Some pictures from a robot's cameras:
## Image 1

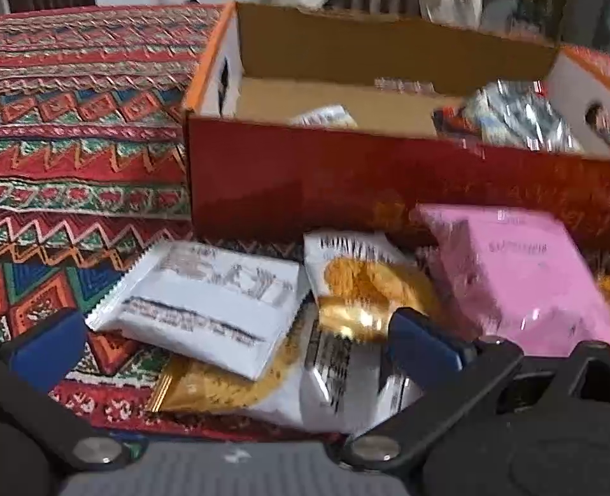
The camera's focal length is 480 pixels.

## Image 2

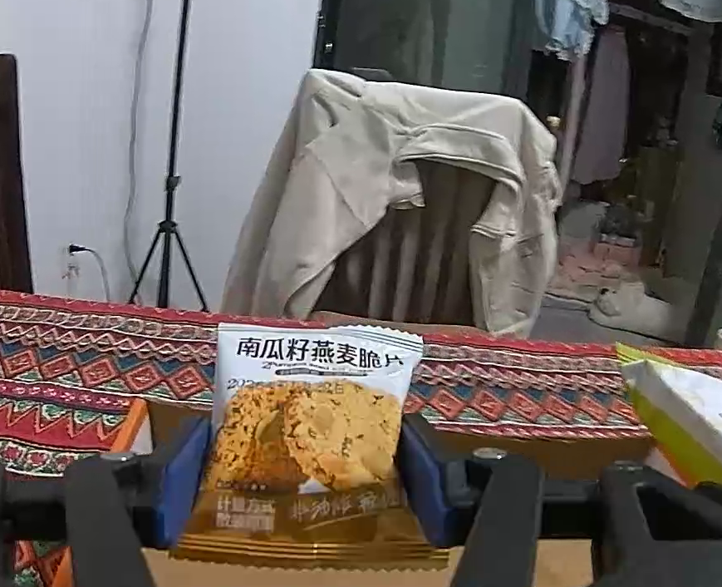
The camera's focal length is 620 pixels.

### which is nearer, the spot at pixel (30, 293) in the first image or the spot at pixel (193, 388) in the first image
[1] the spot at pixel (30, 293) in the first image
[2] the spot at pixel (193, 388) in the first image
[2]

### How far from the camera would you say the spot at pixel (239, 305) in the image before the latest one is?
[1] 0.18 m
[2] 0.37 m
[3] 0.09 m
[1]

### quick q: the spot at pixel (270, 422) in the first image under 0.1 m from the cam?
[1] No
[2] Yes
[1]

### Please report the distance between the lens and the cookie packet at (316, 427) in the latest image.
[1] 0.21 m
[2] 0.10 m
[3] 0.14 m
[3]

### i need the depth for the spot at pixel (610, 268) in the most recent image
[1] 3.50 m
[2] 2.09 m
[1]

